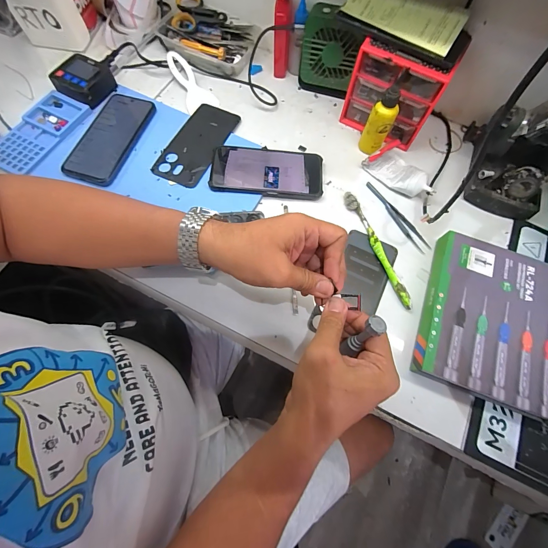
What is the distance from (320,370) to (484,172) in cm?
42.8

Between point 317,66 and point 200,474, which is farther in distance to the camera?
point 317,66

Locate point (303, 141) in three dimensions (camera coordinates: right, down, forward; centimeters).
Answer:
(4.7, -21.5, 47.9)

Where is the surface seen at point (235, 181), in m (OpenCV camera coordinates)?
(-0.055, -0.134, 0.425)

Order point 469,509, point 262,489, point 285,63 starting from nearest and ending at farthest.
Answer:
point 262,489 < point 285,63 < point 469,509

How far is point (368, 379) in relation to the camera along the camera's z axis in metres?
0.24

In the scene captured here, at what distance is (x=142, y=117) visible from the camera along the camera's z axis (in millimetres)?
460

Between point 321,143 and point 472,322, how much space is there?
1.114 ft

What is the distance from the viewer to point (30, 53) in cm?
53.8

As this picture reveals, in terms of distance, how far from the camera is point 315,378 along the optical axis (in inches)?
9.30

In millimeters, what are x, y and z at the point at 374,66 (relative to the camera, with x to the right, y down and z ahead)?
(144, -299, 425)

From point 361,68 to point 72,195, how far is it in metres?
0.42

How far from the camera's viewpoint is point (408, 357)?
0.36 meters

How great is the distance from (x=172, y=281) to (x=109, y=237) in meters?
0.11

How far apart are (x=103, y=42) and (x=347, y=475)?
0.86 m

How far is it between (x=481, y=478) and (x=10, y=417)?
134.9 cm

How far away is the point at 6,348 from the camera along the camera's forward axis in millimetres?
228

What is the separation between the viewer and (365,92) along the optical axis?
18.18 inches

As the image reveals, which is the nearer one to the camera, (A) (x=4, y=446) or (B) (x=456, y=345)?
(A) (x=4, y=446)

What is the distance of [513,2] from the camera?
14.45 inches

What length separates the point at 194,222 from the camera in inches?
10.95

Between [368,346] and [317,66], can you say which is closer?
[368,346]

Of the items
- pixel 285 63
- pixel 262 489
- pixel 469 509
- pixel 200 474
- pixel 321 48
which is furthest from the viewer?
pixel 469 509
